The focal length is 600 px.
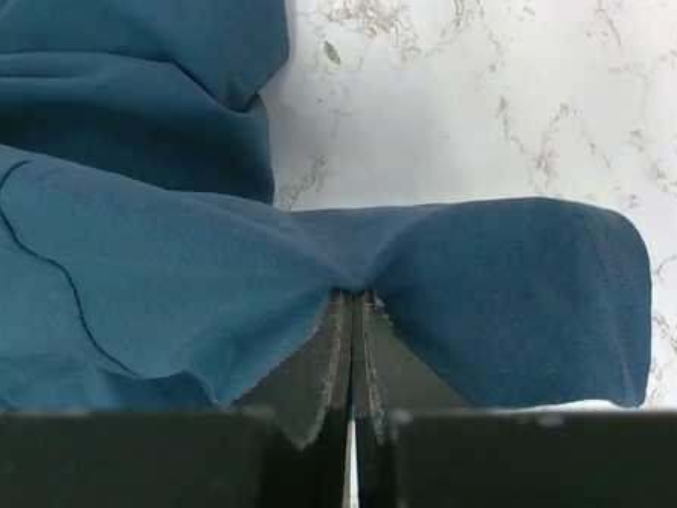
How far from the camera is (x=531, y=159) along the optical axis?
298mm

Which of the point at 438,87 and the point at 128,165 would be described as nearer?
the point at 128,165

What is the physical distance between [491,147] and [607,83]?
2.71 inches

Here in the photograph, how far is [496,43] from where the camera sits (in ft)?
0.974

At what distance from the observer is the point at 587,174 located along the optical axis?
0.297 m

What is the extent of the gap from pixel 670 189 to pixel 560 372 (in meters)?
0.176

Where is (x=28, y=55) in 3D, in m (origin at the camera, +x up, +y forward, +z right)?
(0.093, 0.276, -0.144)

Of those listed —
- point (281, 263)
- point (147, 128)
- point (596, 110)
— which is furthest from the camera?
point (596, 110)

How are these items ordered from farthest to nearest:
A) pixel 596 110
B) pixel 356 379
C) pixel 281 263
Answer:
pixel 596 110 → pixel 281 263 → pixel 356 379

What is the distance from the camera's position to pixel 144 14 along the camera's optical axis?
266 millimetres

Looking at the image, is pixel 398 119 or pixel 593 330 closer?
pixel 593 330

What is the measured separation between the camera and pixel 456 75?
0.978 feet

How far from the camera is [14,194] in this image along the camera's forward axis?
0.172 metres

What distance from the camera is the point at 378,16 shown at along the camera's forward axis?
29.9 centimetres

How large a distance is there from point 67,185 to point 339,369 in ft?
0.370

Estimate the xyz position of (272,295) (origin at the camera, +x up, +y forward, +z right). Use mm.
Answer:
(-11, 168, -18)

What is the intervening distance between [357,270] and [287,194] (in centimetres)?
15.3

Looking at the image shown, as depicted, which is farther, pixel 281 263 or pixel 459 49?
pixel 459 49

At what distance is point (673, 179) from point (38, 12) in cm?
32.2

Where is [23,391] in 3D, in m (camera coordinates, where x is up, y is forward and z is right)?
(-0.060, 0.270, -0.138)

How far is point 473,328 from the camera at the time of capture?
16.5cm

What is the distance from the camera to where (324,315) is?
0.408 feet

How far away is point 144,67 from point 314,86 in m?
0.083
